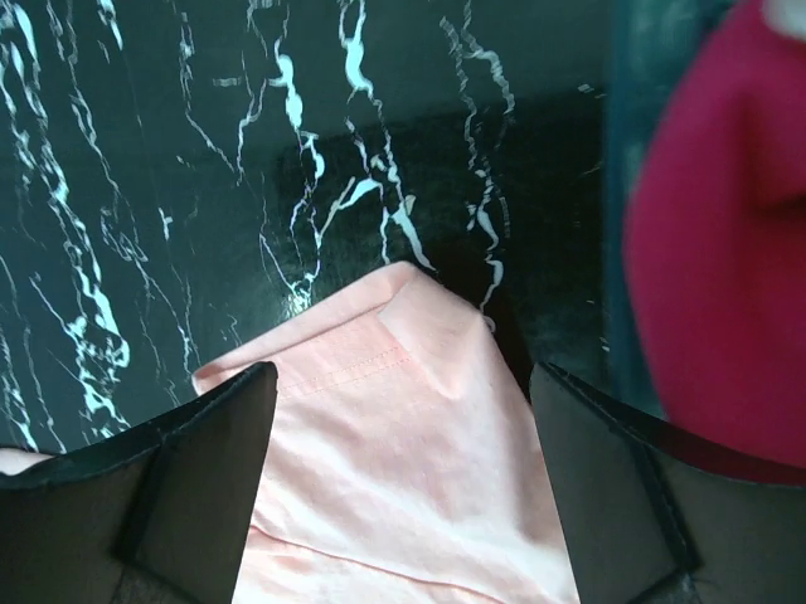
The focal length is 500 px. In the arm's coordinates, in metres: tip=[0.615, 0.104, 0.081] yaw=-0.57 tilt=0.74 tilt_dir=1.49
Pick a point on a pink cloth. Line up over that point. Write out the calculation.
Pink cloth: pixel (404, 491)
Going straight down, the gripper lands at: (446, 334)
Error right in the image ≈ -0.029 m
Error up in the image ≈ -0.090 m
Image right, in the arm's axes = (cos(yaw), sin(yaw)) = (cos(-0.57), sin(-0.57)) = (0.842, -0.540)
Image up, in the arm's axes = (-sin(yaw), cos(yaw)) = (0.540, 0.842)
Move = error right * image right + error up * image up = -0.029 * (0.842, -0.540) + (-0.090) * (0.540, 0.842) = (-0.073, -0.060) m
Goal = tip + move = (0.615, 0.104) + (-0.073, -0.060) = (0.542, 0.044) m
Length of the move = sqrt((-0.073)^2 + (-0.060)^2) = 0.094 m
Lined up already (within 0.02 m)? 0.094 >= 0.02, so no
